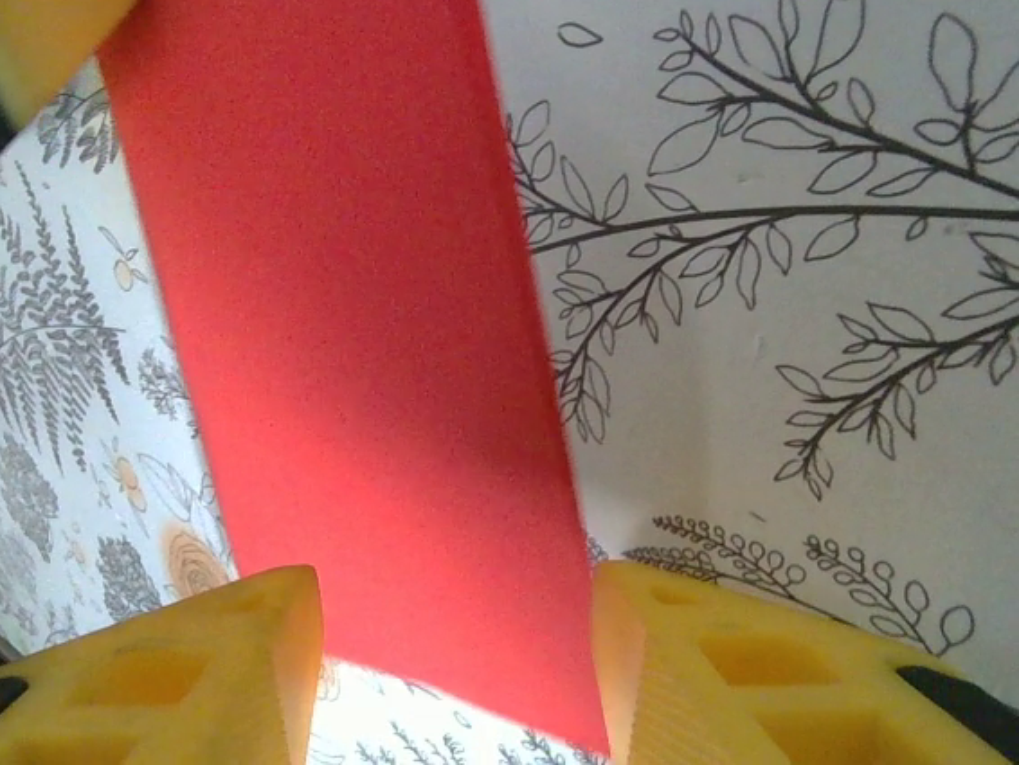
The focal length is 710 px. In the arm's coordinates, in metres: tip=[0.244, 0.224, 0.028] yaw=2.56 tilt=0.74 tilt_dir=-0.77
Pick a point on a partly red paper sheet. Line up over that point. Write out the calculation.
Partly red paper sheet: at (301, 85)
Spot straight below the gripper: (533, 541)
Gap right in the image ≈ -0.043 m
Gap up in the image ≈ 0.066 m
Image right, in the arm's axes = (cos(yaw), sin(yaw)) = (cos(2.56), sin(2.56)) = (-0.836, 0.549)
Image up, in the arm's axes = (-sin(yaw), cos(yaw)) = (-0.549, -0.836)
Move = gap right · image right + gap up · image up = -0.043 · (-0.836, 0.549) + 0.066 · (-0.549, -0.836) = (0.000, -0.079) m
New position = tip + move = (0.244, 0.224) + (0.000, -0.079) = (0.244, 0.145) m
Distance to move = √(0.000² + (-0.079)²) = 0.079 m
Lined up before the move (within 0.02 m)? 0.079 ≥ 0.02, so no
